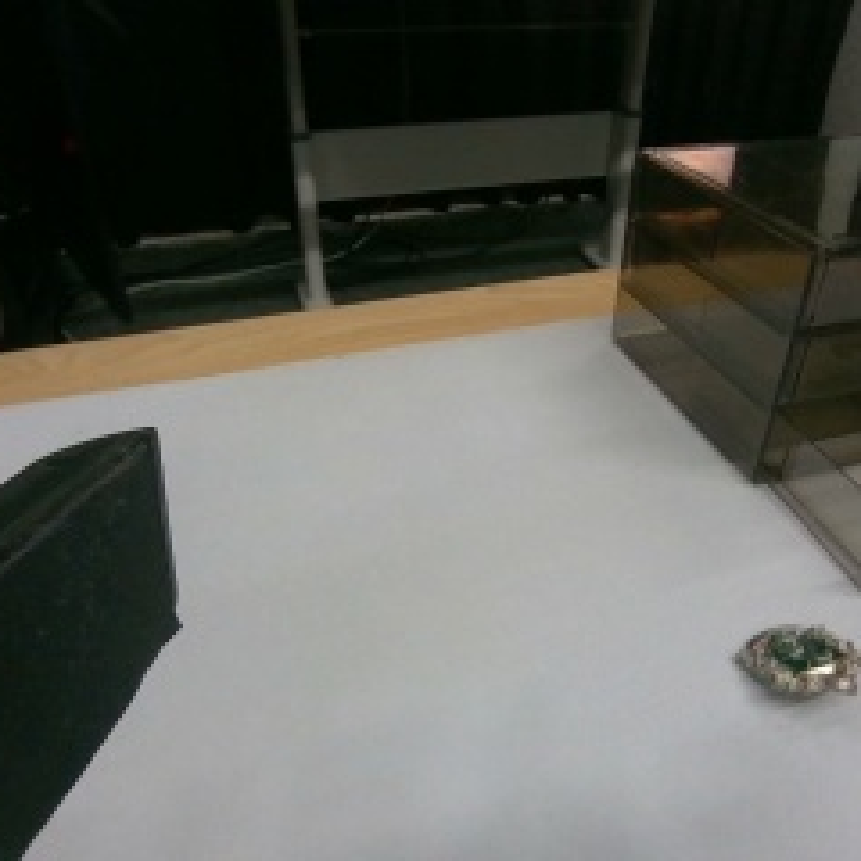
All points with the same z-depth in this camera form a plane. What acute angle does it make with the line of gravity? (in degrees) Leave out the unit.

35

